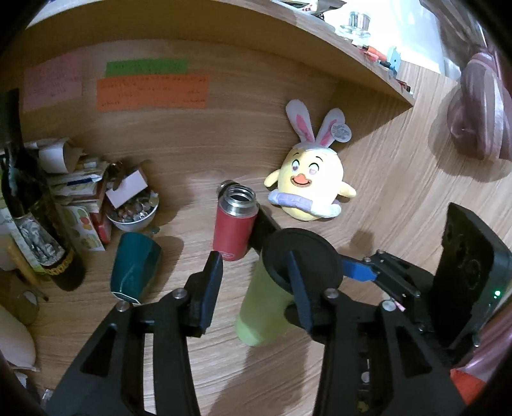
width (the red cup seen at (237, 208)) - 5.6 centimeters
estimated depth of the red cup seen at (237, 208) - 27.2 centimeters
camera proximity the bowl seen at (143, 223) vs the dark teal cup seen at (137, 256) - the dark teal cup
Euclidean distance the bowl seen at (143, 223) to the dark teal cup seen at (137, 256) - 9.1 centimeters
